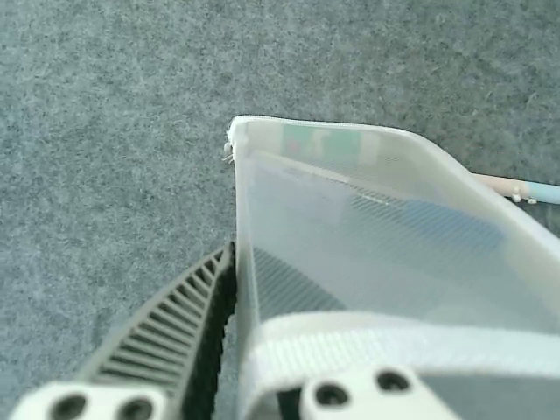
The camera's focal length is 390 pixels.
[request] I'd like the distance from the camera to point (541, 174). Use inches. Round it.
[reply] 11 in
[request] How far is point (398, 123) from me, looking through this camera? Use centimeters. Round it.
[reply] 28 cm
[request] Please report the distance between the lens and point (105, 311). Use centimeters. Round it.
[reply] 25 cm
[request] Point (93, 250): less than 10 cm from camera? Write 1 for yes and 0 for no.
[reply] 0
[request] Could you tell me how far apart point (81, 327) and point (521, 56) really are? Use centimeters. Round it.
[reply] 36 cm
